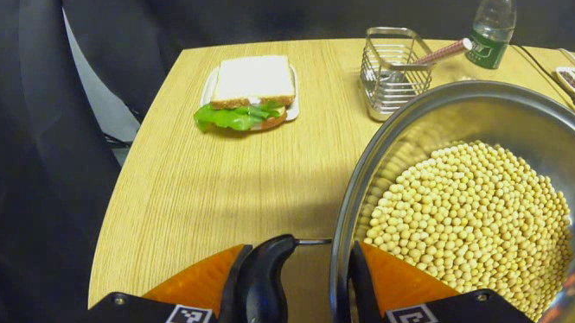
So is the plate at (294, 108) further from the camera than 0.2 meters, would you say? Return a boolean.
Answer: True
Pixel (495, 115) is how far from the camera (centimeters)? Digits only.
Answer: 18
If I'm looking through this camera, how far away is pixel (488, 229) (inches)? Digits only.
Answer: 7
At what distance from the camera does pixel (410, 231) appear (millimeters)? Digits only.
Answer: 176
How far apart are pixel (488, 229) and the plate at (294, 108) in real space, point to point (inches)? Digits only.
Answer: 11
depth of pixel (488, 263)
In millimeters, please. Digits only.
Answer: 153
